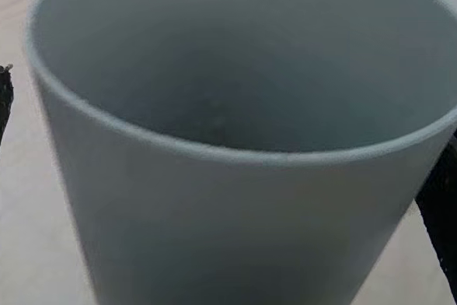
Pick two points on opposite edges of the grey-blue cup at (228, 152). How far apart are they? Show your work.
Physical size ≈ 5.7 cm
Opposite edges: (56, 152), (440, 152)
Apparent size = 440 - 56 = 384 px
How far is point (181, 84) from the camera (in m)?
0.131
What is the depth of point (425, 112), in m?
0.092
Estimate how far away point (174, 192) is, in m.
0.066
